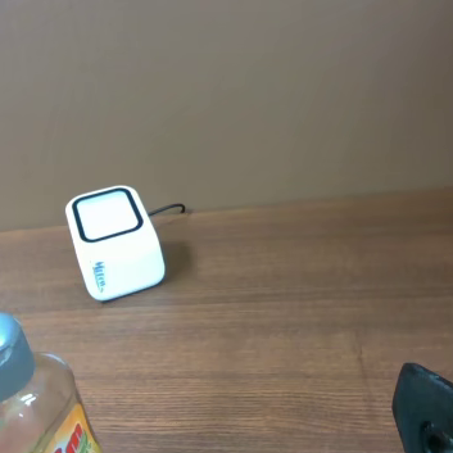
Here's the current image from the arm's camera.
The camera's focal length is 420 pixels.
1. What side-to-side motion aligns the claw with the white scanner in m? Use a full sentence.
The side offset from the fingertips to the white scanner works out to 0.086 metres to the left.
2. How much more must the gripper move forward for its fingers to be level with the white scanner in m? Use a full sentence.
The axial distance from the jaws to the white scanner is 0.332 metres.
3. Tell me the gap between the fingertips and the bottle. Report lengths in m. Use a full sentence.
The separation between the fingertips and the bottle measures 0.108 metres.
